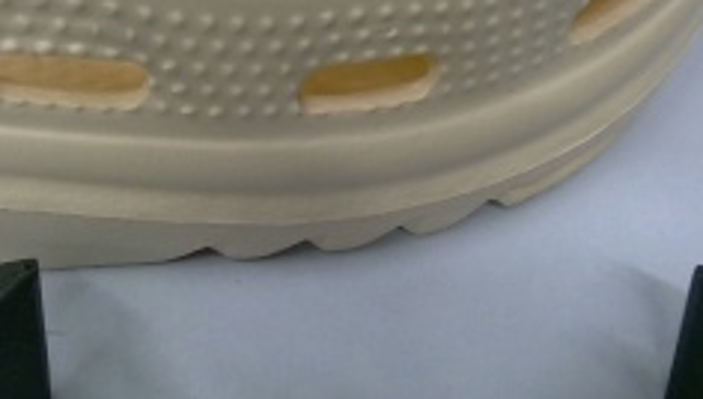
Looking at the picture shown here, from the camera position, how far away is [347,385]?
0.122 metres

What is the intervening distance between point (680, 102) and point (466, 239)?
6.4cm

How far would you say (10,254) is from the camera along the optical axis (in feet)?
0.385

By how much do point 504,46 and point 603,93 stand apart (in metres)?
0.030

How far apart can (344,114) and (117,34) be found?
0.122 ft

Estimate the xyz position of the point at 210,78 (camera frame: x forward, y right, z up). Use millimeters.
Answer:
(91, -20, 17)

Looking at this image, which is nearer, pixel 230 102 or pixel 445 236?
pixel 230 102

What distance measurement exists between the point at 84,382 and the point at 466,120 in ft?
0.279

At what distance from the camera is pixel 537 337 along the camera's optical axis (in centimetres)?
12.9

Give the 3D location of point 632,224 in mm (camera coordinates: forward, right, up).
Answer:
(143, 59, -6)

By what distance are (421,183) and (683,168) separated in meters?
0.068

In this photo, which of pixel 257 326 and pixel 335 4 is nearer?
pixel 335 4

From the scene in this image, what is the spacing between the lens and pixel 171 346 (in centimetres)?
12.2

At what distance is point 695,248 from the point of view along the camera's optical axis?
0.141 meters

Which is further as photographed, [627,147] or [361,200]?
[627,147]

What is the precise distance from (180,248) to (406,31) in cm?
5.9

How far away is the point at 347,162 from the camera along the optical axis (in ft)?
0.360

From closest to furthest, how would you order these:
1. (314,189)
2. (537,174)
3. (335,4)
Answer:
(335,4) < (314,189) < (537,174)

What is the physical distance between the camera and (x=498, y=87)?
0.112m

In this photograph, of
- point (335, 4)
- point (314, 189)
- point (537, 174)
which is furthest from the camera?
point (537, 174)

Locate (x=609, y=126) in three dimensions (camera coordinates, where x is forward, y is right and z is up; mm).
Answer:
(133, 50, 14)

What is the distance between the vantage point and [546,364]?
12.7 cm

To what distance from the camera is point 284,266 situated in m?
0.133
